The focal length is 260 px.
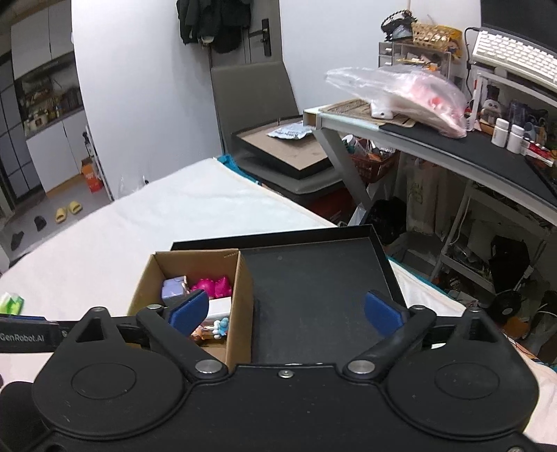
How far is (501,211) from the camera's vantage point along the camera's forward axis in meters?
0.479

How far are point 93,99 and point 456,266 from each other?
1947 millimetres

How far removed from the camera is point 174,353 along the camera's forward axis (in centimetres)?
5.9

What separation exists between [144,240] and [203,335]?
33.8 cm

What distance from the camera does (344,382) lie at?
0.169 ft

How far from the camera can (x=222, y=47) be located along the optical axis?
3.861 feet

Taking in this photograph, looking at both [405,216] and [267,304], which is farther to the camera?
[405,216]

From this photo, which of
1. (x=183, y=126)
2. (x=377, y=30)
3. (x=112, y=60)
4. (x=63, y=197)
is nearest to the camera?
(x=377, y=30)

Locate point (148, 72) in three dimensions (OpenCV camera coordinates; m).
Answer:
(-0.859, -0.984, 1.243)

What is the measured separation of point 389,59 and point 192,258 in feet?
2.249

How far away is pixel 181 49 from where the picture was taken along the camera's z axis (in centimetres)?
129.4

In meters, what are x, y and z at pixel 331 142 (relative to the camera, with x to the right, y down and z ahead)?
(0.105, -0.196, 0.563)

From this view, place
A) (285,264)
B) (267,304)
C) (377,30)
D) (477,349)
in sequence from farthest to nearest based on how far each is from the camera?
(377,30), (285,264), (267,304), (477,349)

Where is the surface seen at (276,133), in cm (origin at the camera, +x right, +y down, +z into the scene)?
(-3.5, -36.1, 94.1)

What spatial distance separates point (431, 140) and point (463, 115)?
0.416ft

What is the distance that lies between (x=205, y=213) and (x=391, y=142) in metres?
0.453

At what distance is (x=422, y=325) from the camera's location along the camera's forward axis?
0.074 meters

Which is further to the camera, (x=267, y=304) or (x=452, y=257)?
(x=452, y=257)

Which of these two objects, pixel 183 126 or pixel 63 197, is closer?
pixel 183 126

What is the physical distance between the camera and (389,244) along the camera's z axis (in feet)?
2.691

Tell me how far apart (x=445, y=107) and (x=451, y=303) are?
0.360 meters

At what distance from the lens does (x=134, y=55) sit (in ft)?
3.685

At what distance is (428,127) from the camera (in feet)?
1.354
